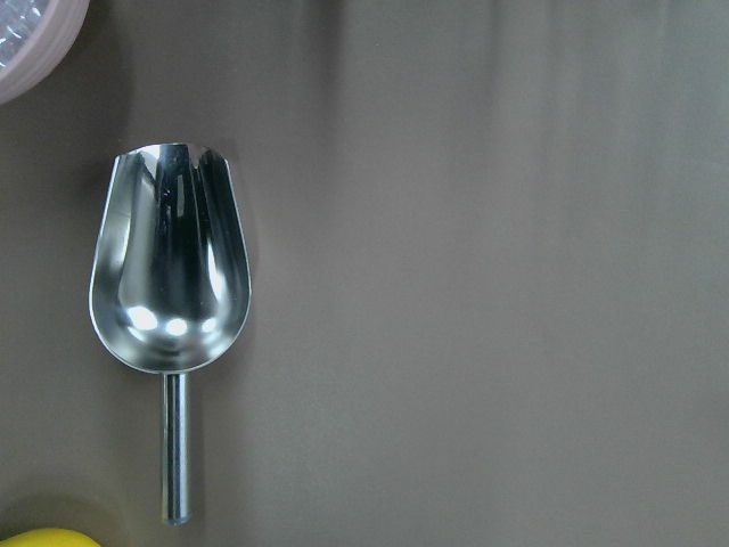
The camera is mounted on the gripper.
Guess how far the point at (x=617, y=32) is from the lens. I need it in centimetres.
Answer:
About 36.3 cm.
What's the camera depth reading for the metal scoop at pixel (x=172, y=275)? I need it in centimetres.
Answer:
Around 33.1 cm.
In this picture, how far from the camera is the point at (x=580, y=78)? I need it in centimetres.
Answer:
Its depth is about 36.6 cm.
